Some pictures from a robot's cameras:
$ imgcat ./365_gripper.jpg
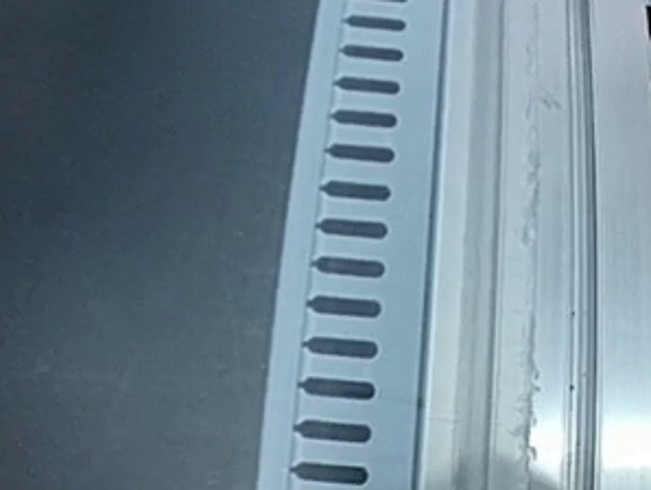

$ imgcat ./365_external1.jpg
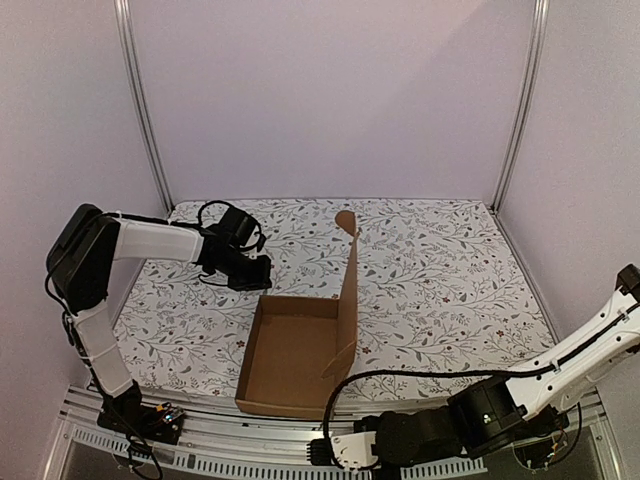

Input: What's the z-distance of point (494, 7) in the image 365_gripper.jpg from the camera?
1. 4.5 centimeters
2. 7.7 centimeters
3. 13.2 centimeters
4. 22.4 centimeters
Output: 4
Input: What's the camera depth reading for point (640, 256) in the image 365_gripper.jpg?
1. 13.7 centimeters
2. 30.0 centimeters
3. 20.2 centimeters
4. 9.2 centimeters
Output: 3
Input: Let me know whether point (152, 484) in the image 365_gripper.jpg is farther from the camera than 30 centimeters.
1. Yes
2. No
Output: 2
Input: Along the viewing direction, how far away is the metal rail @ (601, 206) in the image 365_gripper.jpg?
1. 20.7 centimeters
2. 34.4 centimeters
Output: 1
